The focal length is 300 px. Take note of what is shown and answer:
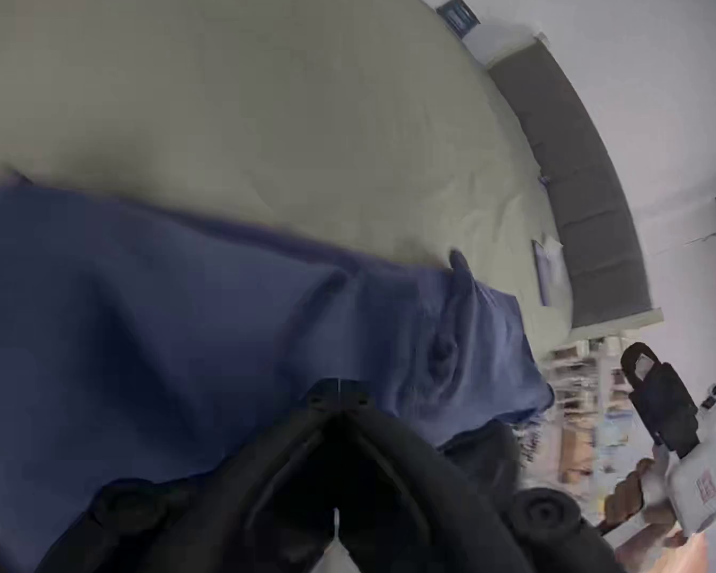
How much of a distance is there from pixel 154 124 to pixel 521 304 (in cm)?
53.5

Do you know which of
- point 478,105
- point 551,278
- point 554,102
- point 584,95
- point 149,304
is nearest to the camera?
point 149,304

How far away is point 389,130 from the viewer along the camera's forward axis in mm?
260

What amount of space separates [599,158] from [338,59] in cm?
98.2

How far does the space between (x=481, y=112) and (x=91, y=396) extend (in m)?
0.76

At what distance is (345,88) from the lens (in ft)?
0.74

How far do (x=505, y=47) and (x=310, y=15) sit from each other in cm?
127.2

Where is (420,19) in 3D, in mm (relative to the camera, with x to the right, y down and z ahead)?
(166, -645, 536)

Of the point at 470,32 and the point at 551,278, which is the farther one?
the point at 470,32

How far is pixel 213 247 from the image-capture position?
121 millimetres

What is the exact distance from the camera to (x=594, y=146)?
74.0 cm

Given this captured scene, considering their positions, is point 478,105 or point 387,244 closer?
point 387,244

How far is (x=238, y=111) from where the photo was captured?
5.71 inches

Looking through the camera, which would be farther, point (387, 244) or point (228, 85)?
point (387, 244)

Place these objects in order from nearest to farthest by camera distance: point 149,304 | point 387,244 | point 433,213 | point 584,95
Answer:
point 149,304 < point 387,244 < point 433,213 < point 584,95

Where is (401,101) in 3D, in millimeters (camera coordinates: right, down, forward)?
(52, -207, 297)

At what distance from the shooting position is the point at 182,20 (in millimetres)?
119

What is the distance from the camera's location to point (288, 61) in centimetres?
18.1

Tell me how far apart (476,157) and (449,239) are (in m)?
0.24

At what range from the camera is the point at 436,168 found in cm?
31.9

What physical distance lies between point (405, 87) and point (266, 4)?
200mm

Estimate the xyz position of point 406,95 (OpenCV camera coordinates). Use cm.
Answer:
(6.1, -22.7, 31.3)

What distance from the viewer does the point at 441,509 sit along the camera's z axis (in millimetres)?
51
